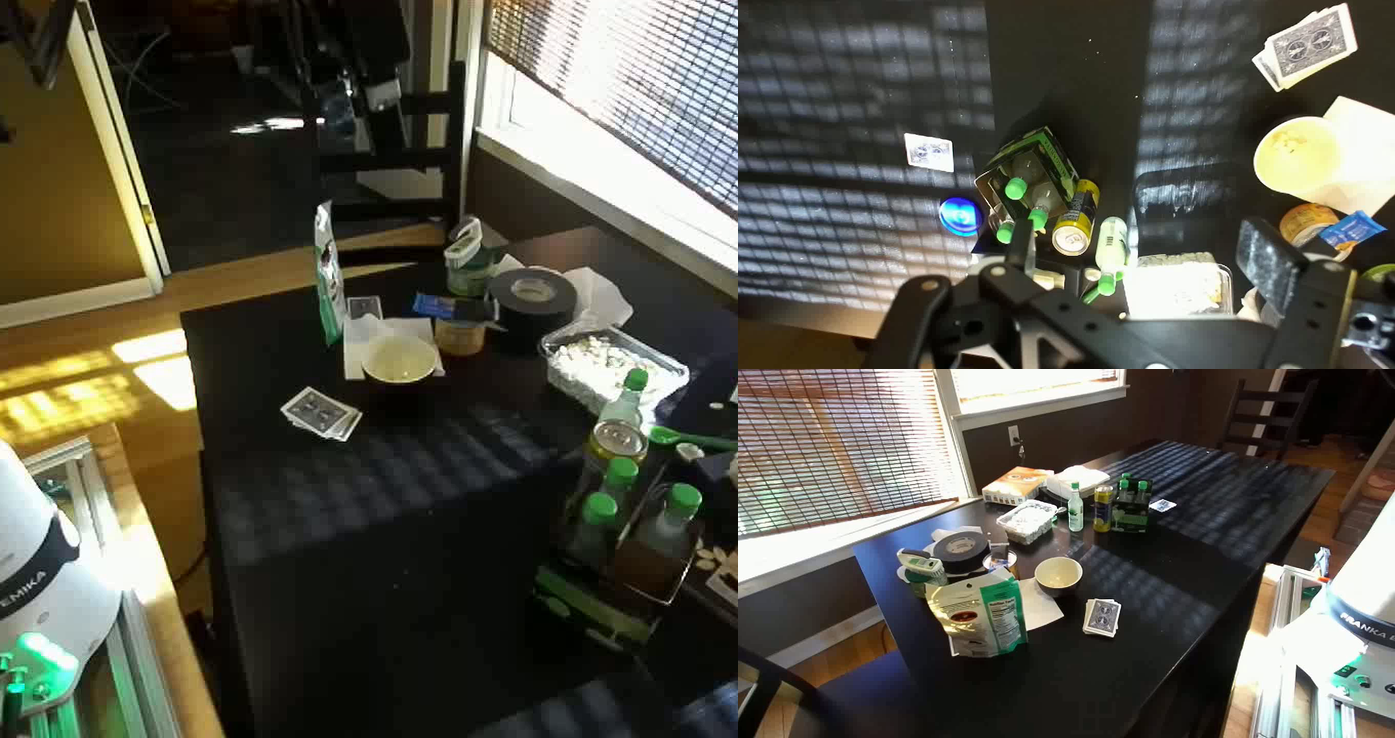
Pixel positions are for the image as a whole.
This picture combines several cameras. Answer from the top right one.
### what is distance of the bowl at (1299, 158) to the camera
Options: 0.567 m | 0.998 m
0.567 m

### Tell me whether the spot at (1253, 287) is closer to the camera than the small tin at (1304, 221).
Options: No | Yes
No

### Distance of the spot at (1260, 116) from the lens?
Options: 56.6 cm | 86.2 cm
56.6 cm

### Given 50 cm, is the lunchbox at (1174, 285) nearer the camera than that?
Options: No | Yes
No

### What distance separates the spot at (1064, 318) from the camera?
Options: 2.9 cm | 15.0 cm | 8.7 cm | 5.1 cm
8.7 cm

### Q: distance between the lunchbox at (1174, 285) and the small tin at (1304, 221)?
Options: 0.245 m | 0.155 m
0.245 m

